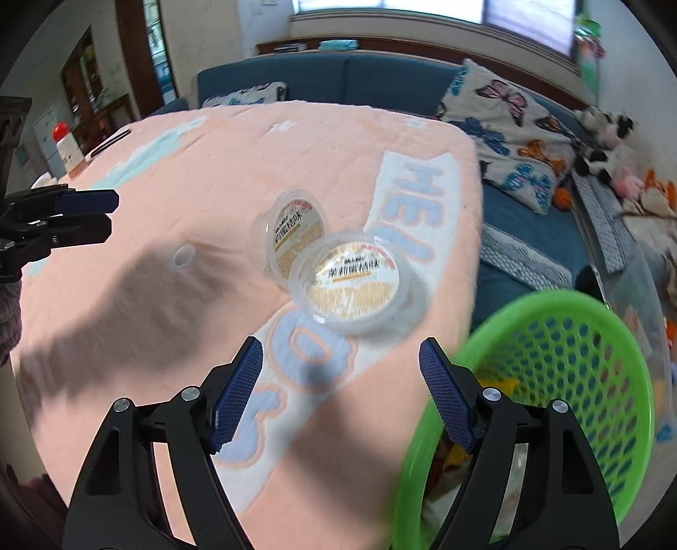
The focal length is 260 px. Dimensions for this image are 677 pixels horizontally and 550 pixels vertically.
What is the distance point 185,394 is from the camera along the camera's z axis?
68 mm

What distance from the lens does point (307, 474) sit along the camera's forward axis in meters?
0.109

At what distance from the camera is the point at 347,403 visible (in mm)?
134

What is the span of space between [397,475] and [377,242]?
0.140 meters

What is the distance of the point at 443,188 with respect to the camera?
25.1 centimetres

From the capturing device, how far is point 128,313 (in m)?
0.166

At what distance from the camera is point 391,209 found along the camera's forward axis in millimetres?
231

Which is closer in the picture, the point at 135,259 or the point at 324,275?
the point at 324,275

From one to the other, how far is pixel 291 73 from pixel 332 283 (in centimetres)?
133.8

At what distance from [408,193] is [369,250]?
0.120 metres

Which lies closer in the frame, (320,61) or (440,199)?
(440,199)

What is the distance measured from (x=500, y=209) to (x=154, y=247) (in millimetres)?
871

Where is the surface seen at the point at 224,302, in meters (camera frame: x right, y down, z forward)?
(-0.084, 0.022, 0.175)

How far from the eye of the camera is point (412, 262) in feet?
0.632

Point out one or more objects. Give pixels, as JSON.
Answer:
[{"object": "green mesh basket", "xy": [563, 356]}]

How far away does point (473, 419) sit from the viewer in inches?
2.49

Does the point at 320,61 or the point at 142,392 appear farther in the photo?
the point at 320,61

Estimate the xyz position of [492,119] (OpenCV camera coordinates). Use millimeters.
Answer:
(555, -561, 715)
